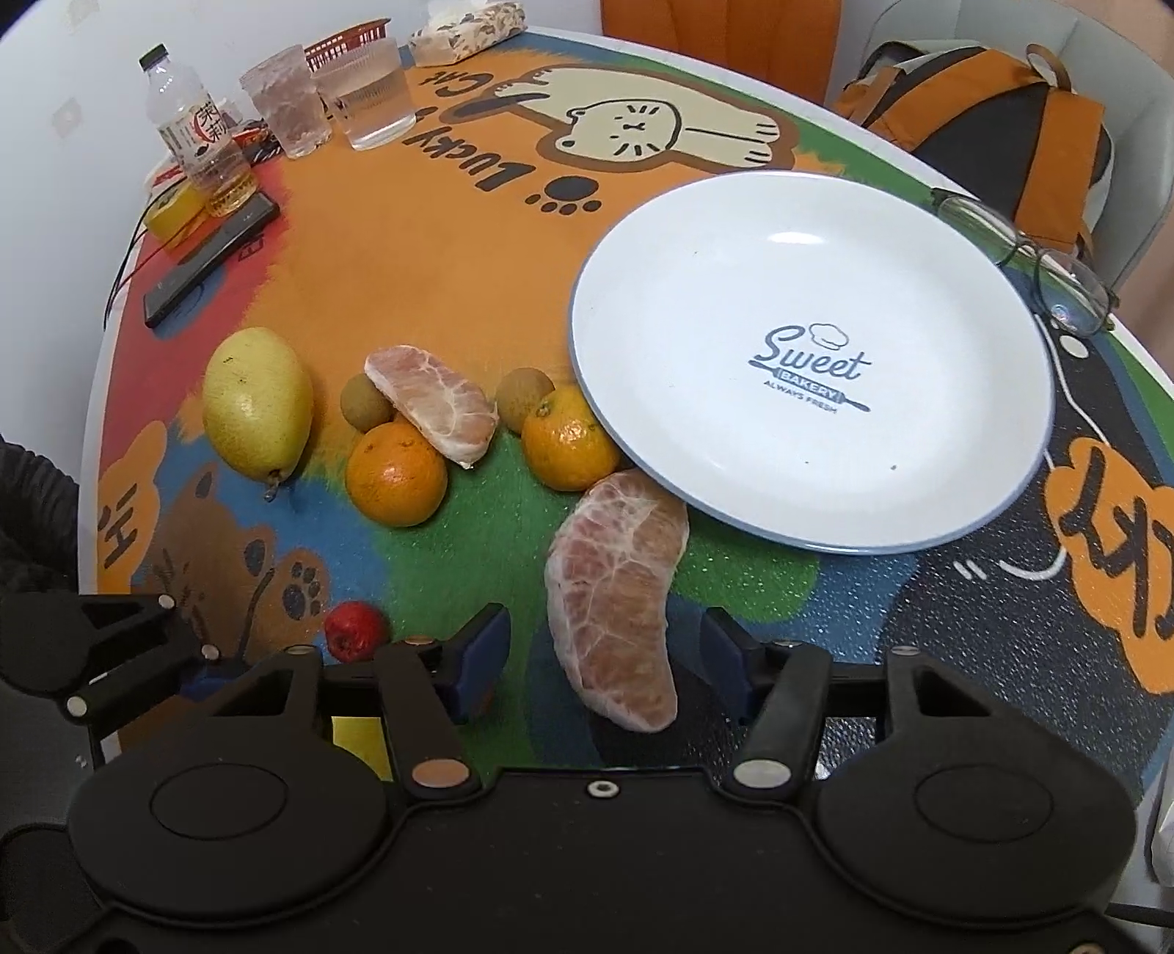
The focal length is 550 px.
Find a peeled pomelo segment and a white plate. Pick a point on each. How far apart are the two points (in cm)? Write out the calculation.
Peeled pomelo segment: pixel (617, 551), depth ≈ 18.4 cm
White plate: pixel (797, 349), depth ≈ 22.7 cm
Difference across the image ≈ 11.5 cm
Depth difference = 22.7 - 18.4 = 4.3 cm
Straight-line distance = √(difference across the image² + depth difference²) = √(11.5² + 4.3²) = 12.3 cm
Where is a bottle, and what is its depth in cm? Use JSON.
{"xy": [205, 160], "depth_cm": 37.3}
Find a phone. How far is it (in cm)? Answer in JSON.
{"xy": [246, 223], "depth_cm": 37.7}
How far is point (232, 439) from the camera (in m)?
0.21
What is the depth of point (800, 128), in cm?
33.8
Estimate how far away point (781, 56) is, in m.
0.73
